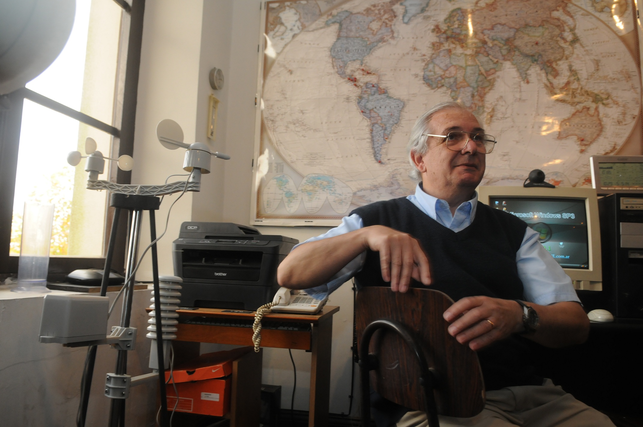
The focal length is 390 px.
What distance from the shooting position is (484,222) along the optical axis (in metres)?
1.26

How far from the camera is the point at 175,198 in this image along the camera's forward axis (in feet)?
6.96

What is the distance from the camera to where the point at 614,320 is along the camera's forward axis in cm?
152

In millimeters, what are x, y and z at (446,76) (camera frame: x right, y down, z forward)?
(749, -825, 2322)

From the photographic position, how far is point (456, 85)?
230cm

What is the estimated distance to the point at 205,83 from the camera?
2279 mm

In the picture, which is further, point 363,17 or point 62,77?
point 363,17

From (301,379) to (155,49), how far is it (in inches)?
83.2

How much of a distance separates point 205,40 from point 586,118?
2219 mm

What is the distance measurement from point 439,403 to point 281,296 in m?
0.91

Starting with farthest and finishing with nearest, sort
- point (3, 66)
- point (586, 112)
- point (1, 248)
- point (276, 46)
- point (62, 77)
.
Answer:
point (276, 46) > point (586, 112) > point (62, 77) > point (1, 248) > point (3, 66)

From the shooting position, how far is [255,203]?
2.45m

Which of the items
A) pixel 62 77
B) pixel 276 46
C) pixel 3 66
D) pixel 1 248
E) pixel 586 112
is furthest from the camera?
pixel 276 46

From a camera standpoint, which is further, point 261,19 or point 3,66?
point 261,19

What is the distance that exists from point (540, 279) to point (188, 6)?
2286 millimetres

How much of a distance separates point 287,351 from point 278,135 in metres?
1.34

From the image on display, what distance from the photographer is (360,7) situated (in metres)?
2.48

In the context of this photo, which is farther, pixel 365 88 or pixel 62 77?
pixel 365 88

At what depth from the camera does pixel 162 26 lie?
2.28 metres

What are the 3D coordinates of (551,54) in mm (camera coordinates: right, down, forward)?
(1332, -921, 2236)

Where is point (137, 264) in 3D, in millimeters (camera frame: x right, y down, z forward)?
(-496, 138, 1039)

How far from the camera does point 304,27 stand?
2531 mm

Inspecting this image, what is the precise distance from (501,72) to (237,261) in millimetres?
1856
